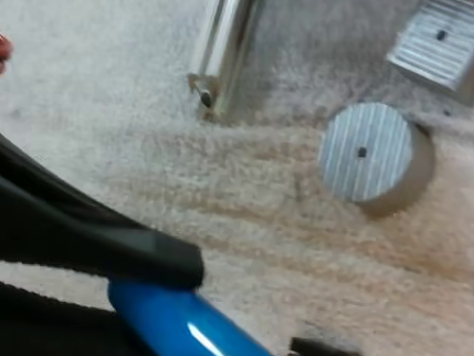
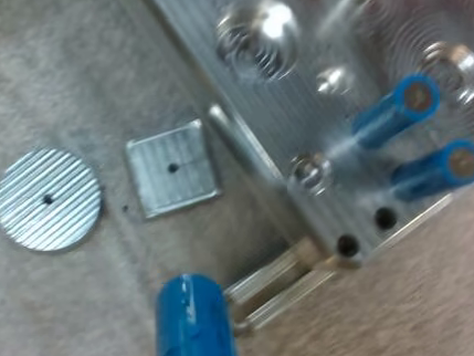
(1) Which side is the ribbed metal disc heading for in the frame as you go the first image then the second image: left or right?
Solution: Left.
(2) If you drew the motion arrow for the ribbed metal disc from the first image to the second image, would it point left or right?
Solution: Left.
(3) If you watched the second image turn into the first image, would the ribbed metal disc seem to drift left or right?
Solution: Right.
